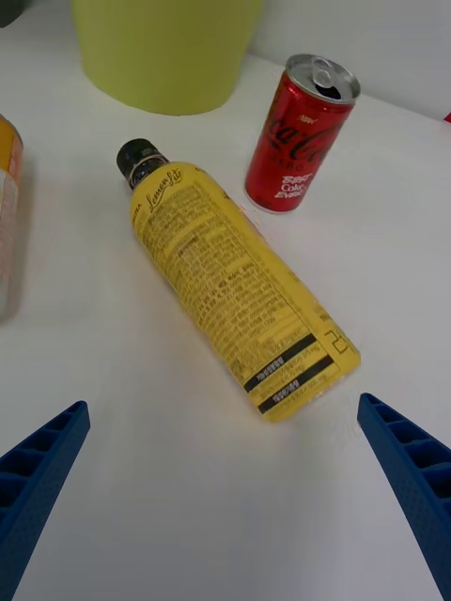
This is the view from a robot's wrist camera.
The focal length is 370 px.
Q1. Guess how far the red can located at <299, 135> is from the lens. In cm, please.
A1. About 24.7 cm

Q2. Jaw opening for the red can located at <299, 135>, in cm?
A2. About 5.0 cm

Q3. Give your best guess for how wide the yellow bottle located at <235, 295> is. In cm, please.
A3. About 6.2 cm

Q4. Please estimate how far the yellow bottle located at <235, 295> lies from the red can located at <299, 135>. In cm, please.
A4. About 13.0 cm

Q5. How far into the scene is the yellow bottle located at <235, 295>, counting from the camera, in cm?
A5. About 19.3 cm

